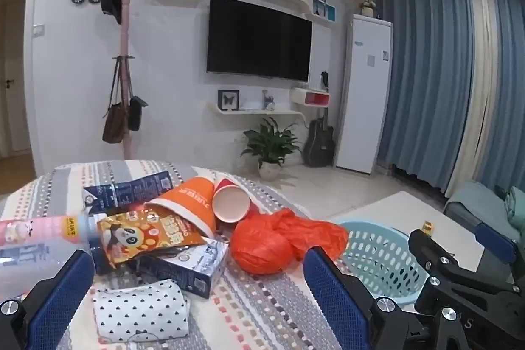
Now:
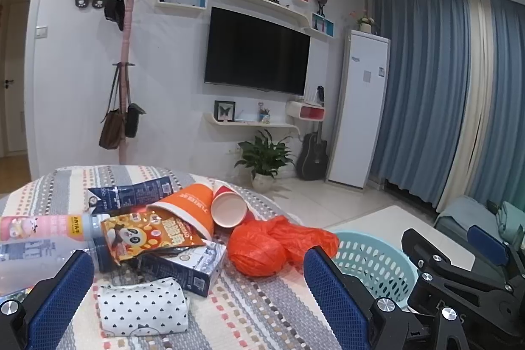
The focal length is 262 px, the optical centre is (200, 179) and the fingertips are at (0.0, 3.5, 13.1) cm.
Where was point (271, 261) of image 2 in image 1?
[277, 258]
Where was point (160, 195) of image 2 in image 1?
[159, 191]
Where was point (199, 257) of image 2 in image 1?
[199, 256]
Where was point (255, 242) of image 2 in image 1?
[259, 238]
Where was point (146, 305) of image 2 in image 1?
[144, 310]
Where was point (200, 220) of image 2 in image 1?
[200, 216]
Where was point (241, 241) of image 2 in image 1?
[244, 237]
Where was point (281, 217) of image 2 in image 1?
[287, 210]
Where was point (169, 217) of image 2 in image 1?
[167, 214]
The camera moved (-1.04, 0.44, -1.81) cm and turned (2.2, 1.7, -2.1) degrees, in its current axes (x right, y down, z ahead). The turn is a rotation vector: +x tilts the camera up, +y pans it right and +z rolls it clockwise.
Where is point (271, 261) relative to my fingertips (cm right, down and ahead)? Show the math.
In image 1: (277, 258)
Lens distortion: small
Without the rotation = (277, 258) rotated by (-2.2, -1.7, 2.1) degrees = (266, 271)
Parallax in y = 271 - 261 = 10 px
Pixels from centre = 271 - 179 = 92 px
Depth = (focal length * move down - pixels from centre * move ahead) / parallax = (262 * 0.44 - 92 * (-1.81)) / 10 = (115.28 - (-166.52)) / 10 = 281.8 / 10 = 28.2 cm
Right of the camera ~ 8.2 cm
Down from the camera ~ 9.5 cm
Offset = (right, down, depth) - fingertips = (8.2, 9.5, 28.2) - (0.0, 3.5, 13.1) = (8.2, 6.0, 15.1) cm
Between the fingers? no
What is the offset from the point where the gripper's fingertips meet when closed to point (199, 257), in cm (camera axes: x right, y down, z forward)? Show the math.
In image 1: (199, 256)
Lens distortion: small
Without the rotation = (199, 256) rotated by (-2.2, -1.7, 2.1) degrees = (188, 267)
Parallax in x = 188 - 199 = -11 px
Pixels from centre = 188 - 200 = -12 px
Depth = (focal length * move right - pixels from centre * move ahead) / parallax = (262 * (-1.04) - (-12) * (-1.81)) / (-11) = (-272.48 - 21.72) / (-11) = -294.2 / (-11) = 26.7 cm
Right of the camera ~ -0.1 cm
Down from the camera ~ 8.2 cm
Offset = (right, down, depth) - fingertips = (-0.1, 8.2, 26.7) - (0.0, 3.5, 13.1) = (-0.1, 4.7, 13.6) cm
Between the fingers? no
